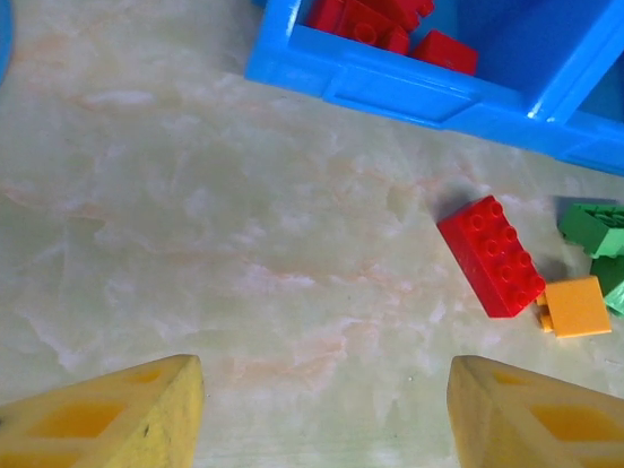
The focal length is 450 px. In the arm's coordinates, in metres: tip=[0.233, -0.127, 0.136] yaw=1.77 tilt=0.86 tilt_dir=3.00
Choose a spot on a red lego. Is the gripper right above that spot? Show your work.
Red lego: at (492, 256)
Where the gripper would land: (227, 343)
Offset right in the picture ≈ 0.135 m
Offset up in the picture ≈ 0.047 m
Picture right, in the arm's axes = (cos(yaw), sin(yaw)) = (cos(1.77), sin(1.77)) = (-0.198, 0.980)
Picture up, in the arm's axes = (-sin(yaw), cos(yaw)) = (-0.980, -0.198)
Move = offset right × picture right + offset up × picture up = 0.135 × (-0.198, 0.980) + 0.047 × (-0.980, -0.198) = (-0.073, 0.123) m
Target = tip + move = (0.233, -0.127) + (-0.073, 0.123) = (0.160, -0.004) m
Length of the move = √((-0.073)² + 0.123²) = 0.143 m
Lined up (within 0.02 m)? 0.143 ≥ 0.02, so no
